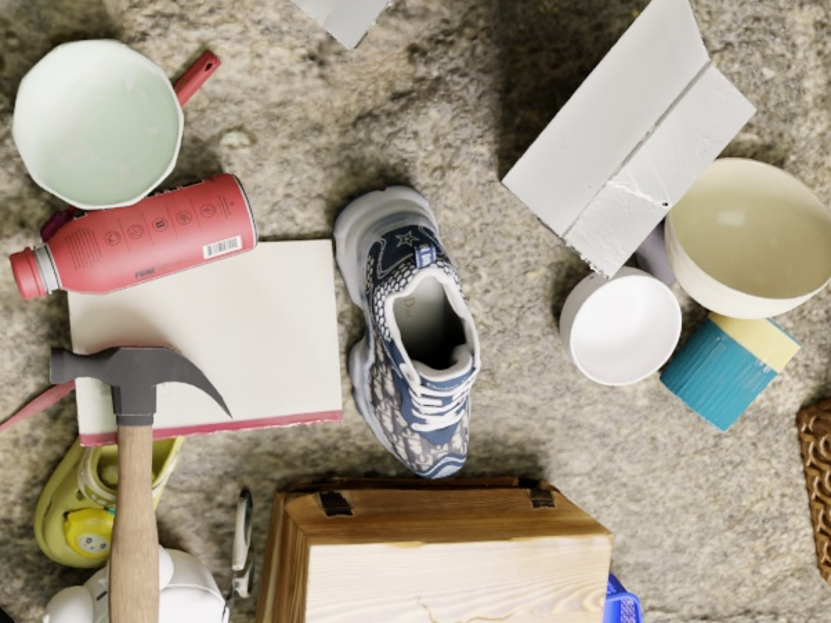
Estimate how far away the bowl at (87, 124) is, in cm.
90.2
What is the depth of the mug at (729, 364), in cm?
116.4
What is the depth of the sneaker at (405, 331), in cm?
102.5
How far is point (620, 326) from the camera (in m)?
1.087
